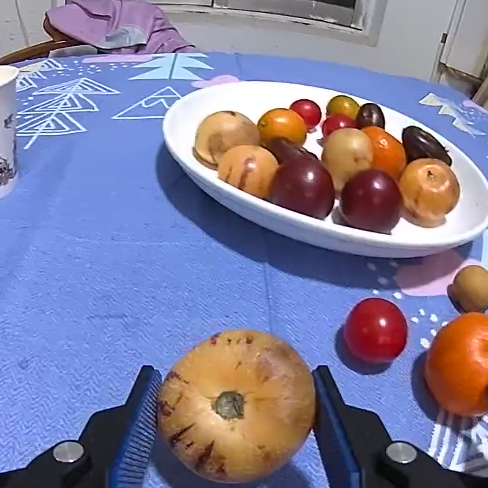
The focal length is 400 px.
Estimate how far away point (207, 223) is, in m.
0.240
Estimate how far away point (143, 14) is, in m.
0.881
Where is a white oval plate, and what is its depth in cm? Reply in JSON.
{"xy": [252, 98], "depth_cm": 34.7}
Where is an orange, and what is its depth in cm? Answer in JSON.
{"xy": [475, 350], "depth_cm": 14.4}
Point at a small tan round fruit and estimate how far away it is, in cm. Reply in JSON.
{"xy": [237, 400], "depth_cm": 10.3}
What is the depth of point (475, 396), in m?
0.140
